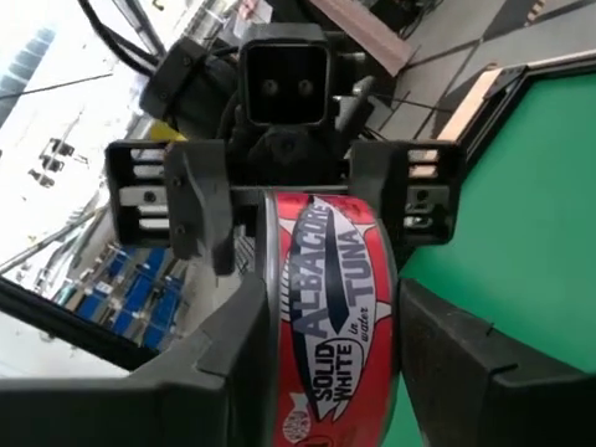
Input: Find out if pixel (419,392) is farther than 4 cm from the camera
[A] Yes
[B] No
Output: A
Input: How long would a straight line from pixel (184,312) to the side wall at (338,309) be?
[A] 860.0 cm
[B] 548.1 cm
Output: B
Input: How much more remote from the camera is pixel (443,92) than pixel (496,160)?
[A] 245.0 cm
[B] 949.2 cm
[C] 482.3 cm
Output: A
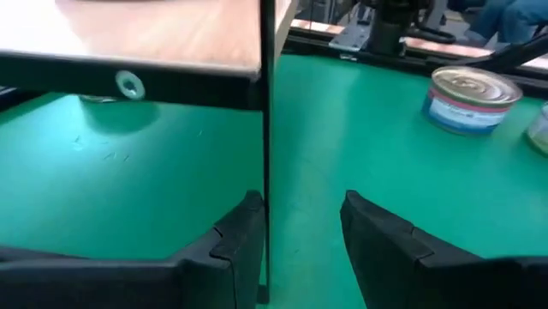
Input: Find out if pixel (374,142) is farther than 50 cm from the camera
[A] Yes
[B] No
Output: B
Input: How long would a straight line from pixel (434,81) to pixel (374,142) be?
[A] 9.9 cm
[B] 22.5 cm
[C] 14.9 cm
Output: A
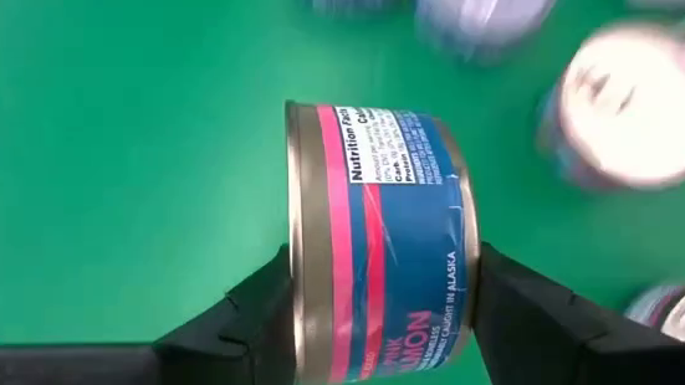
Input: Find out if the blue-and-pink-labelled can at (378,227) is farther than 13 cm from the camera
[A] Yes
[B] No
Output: B
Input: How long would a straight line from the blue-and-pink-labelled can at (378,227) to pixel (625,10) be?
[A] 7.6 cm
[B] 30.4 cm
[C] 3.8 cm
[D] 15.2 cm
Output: B
